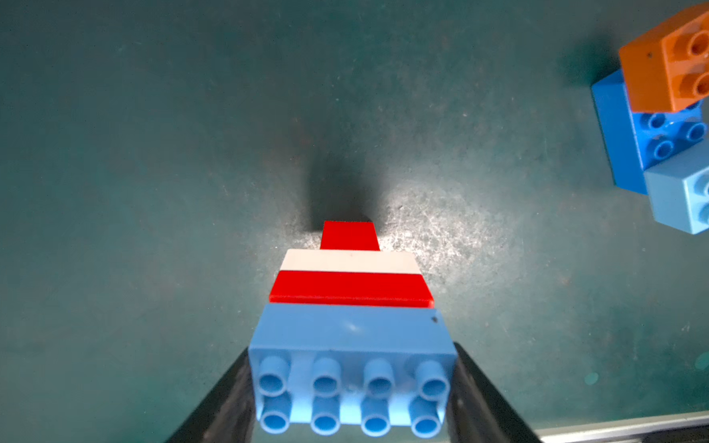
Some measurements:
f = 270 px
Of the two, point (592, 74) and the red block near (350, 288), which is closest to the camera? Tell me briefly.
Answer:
Going with the red block near (350, 288).
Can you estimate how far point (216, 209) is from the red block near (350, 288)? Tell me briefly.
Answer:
Best guess: 4.5 inches.
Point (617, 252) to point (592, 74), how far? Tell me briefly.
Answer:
Best guess: 4.3 inches.
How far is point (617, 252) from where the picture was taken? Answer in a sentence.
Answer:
Its depth is about 7.1 inches.
